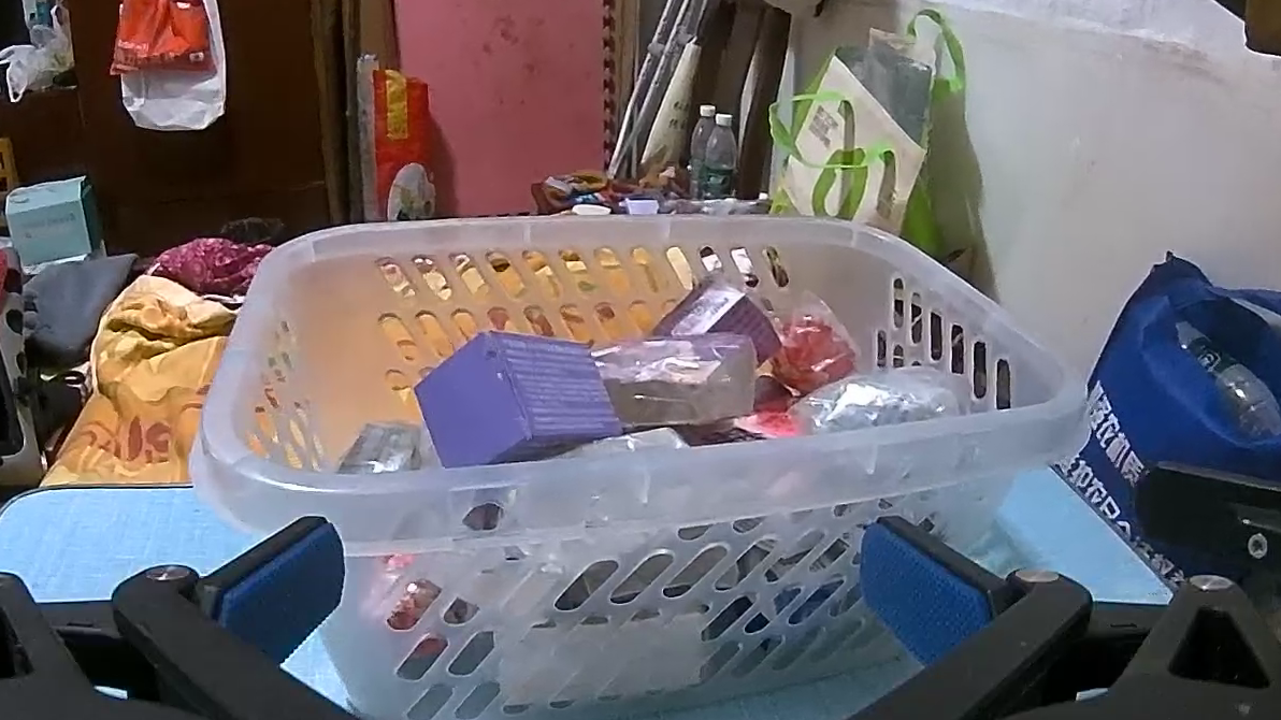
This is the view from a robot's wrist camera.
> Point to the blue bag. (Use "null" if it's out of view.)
x=1213, y=375
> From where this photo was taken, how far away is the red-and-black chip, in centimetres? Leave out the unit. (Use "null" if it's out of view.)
null
